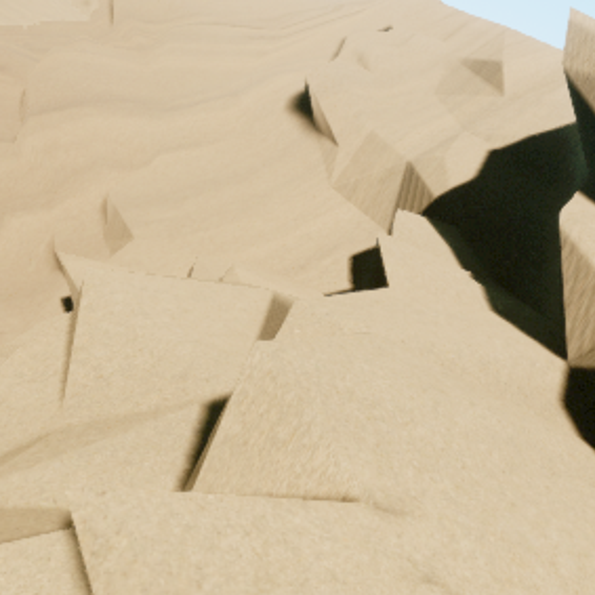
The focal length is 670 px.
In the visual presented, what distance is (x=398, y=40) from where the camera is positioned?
6.26 meters

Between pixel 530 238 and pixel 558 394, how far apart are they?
135cm

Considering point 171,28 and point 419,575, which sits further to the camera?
point 171,28

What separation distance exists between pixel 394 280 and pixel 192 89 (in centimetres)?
565

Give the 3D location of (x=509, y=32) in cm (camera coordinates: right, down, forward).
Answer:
(166, -206, 492)

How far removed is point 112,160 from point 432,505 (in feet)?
18.4

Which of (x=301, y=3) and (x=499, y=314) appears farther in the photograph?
(x=301, y=3)

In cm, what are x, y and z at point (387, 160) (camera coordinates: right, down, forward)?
(61, -92, 435)

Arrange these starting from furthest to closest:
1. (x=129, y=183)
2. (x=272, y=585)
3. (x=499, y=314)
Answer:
1. (x=129, y=183)
2. (x=499, y=314)
3. (x=272, y=585)

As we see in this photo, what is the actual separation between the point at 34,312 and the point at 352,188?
101 inches

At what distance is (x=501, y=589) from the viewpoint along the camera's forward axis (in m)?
1.03

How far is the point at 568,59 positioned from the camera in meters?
2.11

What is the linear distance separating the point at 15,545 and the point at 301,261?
3.34 meters

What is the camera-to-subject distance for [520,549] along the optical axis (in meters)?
1.13

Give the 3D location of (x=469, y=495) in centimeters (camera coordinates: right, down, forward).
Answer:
(32, 35, 121)

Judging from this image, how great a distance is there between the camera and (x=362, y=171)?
454 centimetres

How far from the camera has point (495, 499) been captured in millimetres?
1231

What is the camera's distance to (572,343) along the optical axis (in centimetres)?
181

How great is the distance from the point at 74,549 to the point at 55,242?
483cm

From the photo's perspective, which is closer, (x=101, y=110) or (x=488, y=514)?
(x=488, y=514)

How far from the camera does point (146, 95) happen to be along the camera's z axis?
7.14 metres

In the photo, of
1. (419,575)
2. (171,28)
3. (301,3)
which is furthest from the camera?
(301,3)

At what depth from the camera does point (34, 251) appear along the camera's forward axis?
581cm
